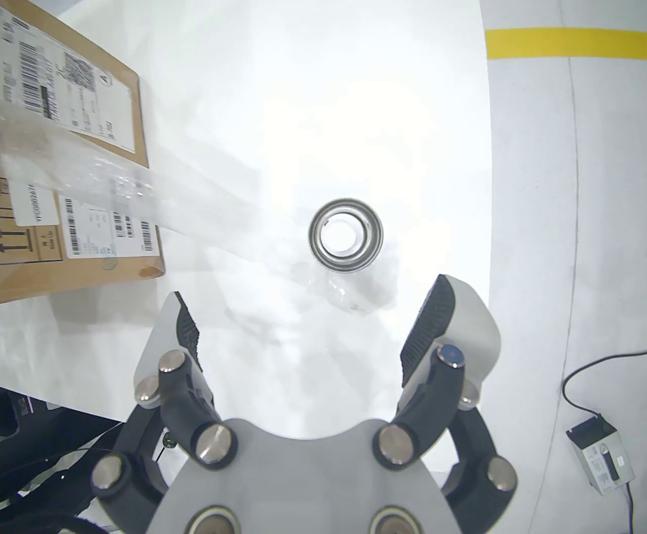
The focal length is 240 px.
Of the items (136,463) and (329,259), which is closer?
(136,463)

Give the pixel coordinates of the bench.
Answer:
(304, 101)

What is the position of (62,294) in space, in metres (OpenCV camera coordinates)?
(-0.363, 0.034, 0.336)

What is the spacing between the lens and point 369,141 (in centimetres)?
22.2

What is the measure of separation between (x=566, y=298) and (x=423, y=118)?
0.845m

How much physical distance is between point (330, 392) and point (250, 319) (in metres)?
0.116

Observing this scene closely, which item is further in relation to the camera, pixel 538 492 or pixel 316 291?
pixel 538 492

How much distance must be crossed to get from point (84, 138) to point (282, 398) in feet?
1.044

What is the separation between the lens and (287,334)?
10.44 inches

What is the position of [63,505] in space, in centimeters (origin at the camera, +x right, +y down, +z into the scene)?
(-75.7, 70.8, 64.5)

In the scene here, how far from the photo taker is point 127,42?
263 mm

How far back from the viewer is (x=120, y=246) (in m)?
0.231

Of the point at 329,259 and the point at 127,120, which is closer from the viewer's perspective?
the point at 329,259

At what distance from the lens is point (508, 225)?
0.716m

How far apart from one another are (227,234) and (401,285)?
0.189 m

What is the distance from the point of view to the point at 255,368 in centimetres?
28.0

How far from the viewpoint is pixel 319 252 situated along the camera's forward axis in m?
0.146

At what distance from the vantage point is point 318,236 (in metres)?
0.142

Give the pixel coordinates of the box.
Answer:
(71,152)
